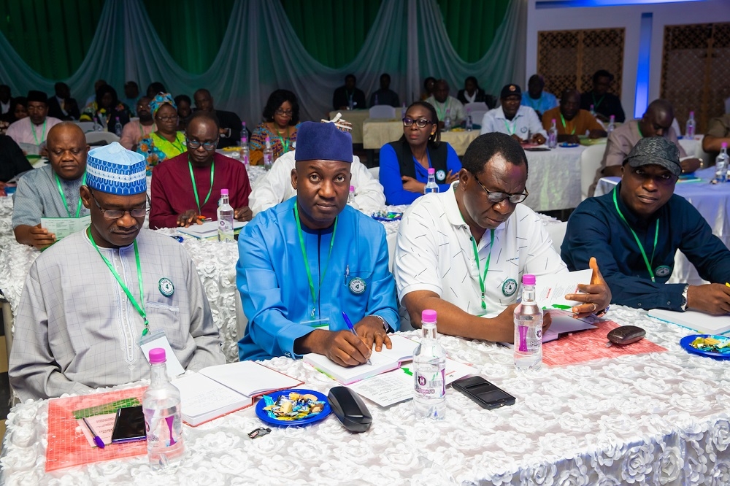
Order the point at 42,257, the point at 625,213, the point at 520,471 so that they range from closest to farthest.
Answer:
1. the point at 520,471
2. the point at 42,257
3. the point at 625,213

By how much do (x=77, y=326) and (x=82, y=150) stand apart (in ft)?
5.36

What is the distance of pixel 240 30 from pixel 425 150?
885 centimetres

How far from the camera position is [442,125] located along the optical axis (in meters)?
9.35

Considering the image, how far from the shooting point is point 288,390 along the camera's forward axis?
1762 millimetres

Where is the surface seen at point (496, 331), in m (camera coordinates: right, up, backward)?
(0.42, -0.29, -2.08)

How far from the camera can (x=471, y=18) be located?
545 inches

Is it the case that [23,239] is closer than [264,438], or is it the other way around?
[264,438]

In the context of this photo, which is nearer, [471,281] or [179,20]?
[471,281]

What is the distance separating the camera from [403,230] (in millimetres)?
2553

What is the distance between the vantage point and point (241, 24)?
42.3 ft

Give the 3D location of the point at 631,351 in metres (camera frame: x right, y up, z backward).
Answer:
(0.85, -0.35, -2.05)

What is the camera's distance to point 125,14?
40.6 ft

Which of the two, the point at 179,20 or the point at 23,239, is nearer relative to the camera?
the point at 23,239

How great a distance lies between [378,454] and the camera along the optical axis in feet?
4.85

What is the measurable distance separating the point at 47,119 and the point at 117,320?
6937 mm

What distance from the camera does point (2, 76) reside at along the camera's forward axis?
11766 mm

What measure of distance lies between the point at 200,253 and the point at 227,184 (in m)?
1.25

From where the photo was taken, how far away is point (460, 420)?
1623 millimetres

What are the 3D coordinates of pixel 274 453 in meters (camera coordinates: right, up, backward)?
(-0.21, -0.49, -1.49)

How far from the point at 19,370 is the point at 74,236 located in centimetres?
49

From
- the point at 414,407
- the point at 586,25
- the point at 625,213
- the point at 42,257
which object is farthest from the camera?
the point at 586,25

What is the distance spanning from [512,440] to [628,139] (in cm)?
502
